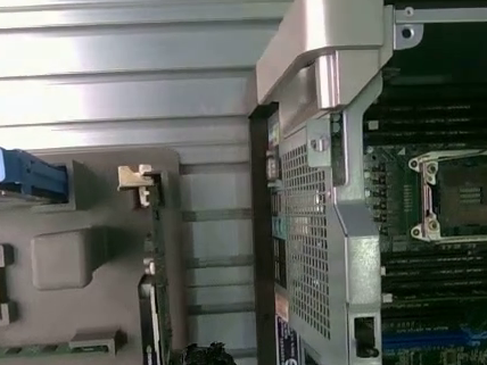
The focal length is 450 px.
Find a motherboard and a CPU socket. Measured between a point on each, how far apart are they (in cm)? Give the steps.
Motherboard: at (459, 163), depth ≈ 36.2 cm
CPU socket: at (469, 188), depth ≈ 36.3 cm
Offset in the image plane ≈ 2.2 cm
Depth offset = 36.3 − 36.2 = 0.1 cm
Total distance = √(offset in the image plane² + depth offset²) = √(2.2² + 0.1²) = 2.2 cm
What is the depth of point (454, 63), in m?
0.297
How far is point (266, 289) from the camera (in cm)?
36.4
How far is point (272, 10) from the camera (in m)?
0.371
